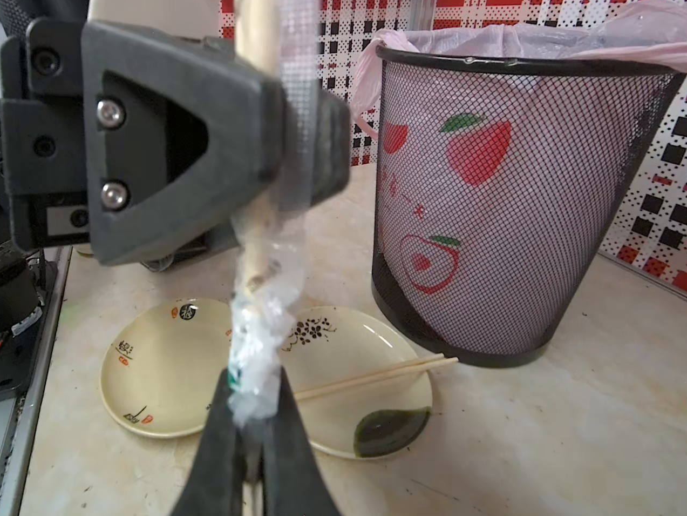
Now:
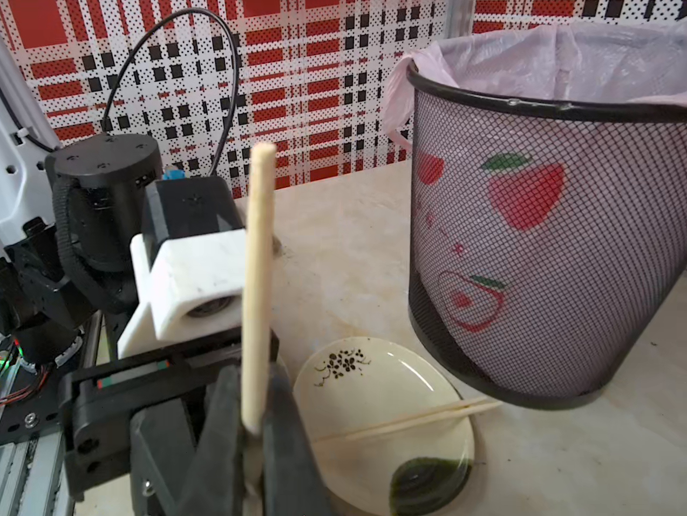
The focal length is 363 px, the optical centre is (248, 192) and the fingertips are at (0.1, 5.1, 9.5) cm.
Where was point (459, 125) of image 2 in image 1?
[422, 89]
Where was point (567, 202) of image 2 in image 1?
[513, 156]
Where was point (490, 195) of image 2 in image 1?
[448, 154]
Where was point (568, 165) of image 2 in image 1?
[514, 120]
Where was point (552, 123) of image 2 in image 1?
[501, 80]
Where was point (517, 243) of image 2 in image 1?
[471, 198]
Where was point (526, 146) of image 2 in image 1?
[479, 104]
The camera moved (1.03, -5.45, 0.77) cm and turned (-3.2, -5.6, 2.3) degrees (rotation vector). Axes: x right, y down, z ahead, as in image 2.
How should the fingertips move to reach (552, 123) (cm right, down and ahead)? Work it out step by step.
Same point in image 1: (501, 80)
Lens distortion: small
With the camera's turn undone = (501, 80) rotated by (3.2, 5.6, -2.3) degrees = (558, 36)
Parallax in y = 36 - 123 = -87 px
Pixels from centre = 36 - 192 = -156 px
Depth = (focal length × move down - pixels from centre × move ahead) / parallax = (363 × (-5.45) - (-156) × 0.77) / (-87) = (-1978.35 - (-120.12)) / (-87) = -1858.23 / (-87) = 21.4 cm
Right of the camera ≈ 18.0 cm
Down from the camera ≈ -3.8 cm
From the fingertips = (right, down, depth) - fingertips = (18.0, -3.8, 21.4) - (0.1, 5.1, 9.5) = (17.9, -8.9, 11.9) cm
Between the fingers? no
